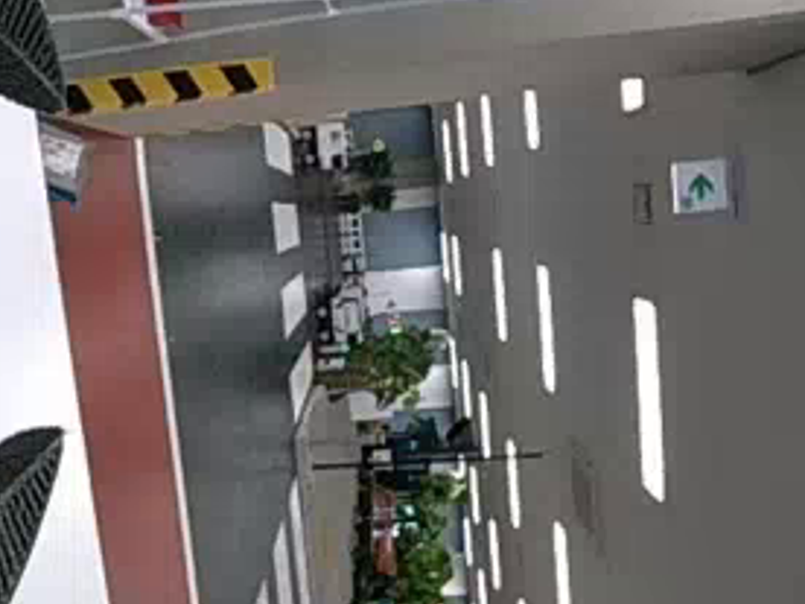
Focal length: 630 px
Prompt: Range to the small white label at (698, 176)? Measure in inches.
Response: 109.8in

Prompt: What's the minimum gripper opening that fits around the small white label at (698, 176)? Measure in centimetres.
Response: 22.4cm

